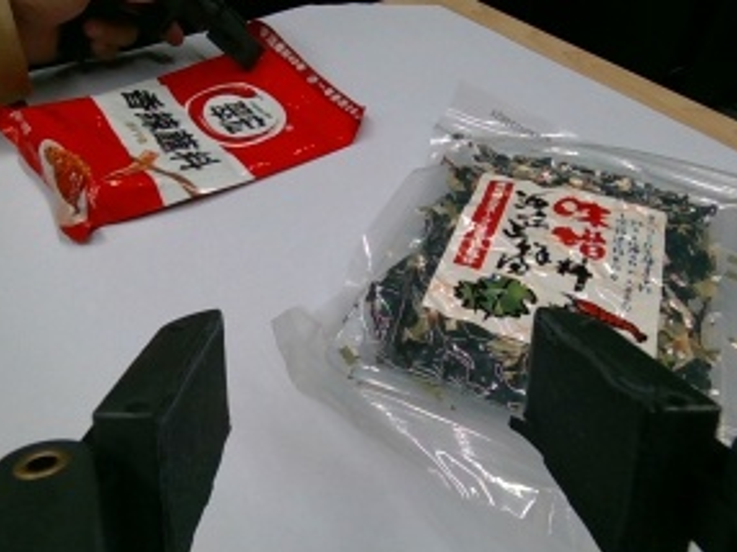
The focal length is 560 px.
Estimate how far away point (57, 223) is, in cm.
32.1
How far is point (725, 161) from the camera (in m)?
0.355
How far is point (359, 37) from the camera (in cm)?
48.7
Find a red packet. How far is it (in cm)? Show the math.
Position in the image: (132, 148)
Edges: (40, 173), (319, 74)
Apparent size = √((319 - 40)² + (173 - 74)²) = 296 px
Real size ≈ 20.2 cm
Depth = focal length × real size / apparent size = 560 × 20.2 / 296 = 38.2 cm
